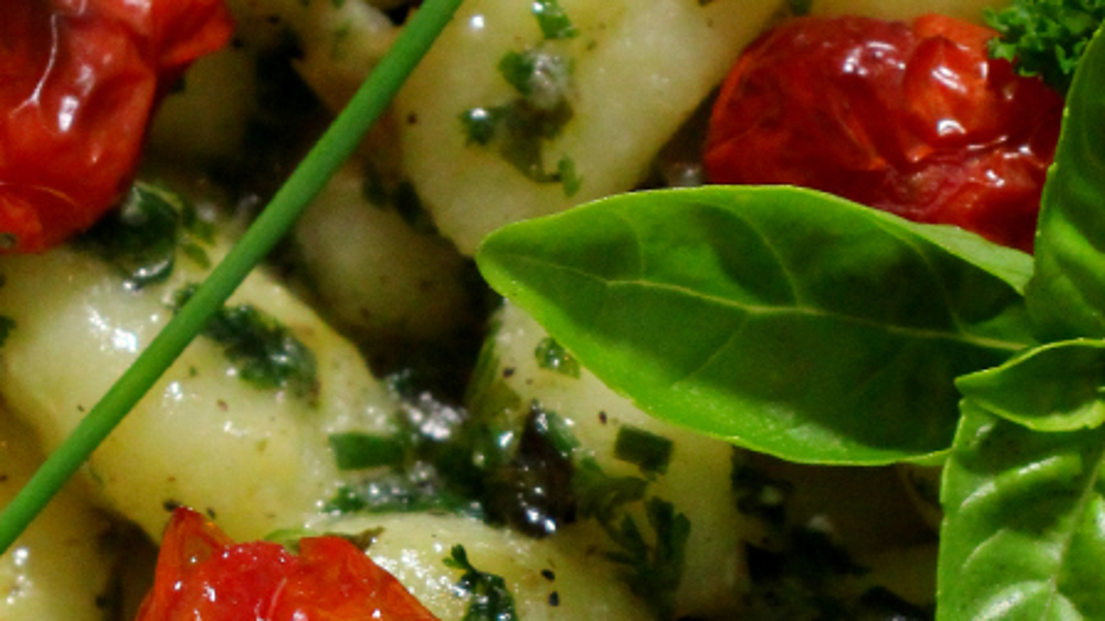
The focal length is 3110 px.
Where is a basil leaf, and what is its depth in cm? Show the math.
Pixel: (770, 314)
Endpoints: (482, 264), (1024, 343)
Size in pixels = √((1024 − 482)² + (343 − 264)²) = 548 px
Actual size ≈ 3.3 cm
Distance from the camera = focal length × actual size ÷ size in pixels = 3110 × 3.3 ÷ 548 = 18.7 cm
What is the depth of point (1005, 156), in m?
0.200
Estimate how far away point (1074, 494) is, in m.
0.189
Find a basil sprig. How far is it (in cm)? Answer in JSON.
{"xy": [1098, 393], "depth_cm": 19.1}
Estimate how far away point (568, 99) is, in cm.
20.2
